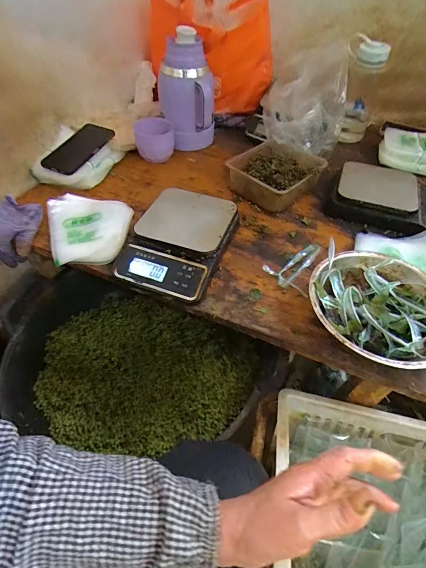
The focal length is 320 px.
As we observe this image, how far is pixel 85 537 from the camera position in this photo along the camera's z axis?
8.94 inches

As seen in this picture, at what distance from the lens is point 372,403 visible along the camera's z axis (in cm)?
52.2

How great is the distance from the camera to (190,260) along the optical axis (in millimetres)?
499

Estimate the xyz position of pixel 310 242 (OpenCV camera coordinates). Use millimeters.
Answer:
(184, -78, 601)

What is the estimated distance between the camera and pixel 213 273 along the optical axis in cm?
52.3

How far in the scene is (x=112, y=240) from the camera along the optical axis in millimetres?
535

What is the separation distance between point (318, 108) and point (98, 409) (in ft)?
2.452

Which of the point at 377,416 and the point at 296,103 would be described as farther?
the point at 296,103

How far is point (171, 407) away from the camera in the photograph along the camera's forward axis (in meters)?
0.558

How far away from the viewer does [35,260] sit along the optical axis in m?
0.669

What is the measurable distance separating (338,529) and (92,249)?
1.578 ft

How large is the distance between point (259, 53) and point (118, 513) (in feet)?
3.255

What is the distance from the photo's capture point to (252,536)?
8.93 inches

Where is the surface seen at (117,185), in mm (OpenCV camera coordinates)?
(-205, -212, 682)

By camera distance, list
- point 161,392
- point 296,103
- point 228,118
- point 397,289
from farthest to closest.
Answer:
point 228,118
point 296,103
point 161,392
point 397,289

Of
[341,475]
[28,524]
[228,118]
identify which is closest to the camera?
[28,524]

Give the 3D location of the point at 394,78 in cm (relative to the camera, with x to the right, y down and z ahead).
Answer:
(47.3, -53.6, 83.0)

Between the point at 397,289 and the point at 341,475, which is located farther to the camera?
the point at 397,289

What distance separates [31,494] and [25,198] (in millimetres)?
578

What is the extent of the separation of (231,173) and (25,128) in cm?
41.6

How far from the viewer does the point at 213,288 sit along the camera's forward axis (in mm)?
508

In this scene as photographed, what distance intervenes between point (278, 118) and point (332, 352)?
0.588 meters

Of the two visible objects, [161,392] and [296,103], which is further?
[296,103]
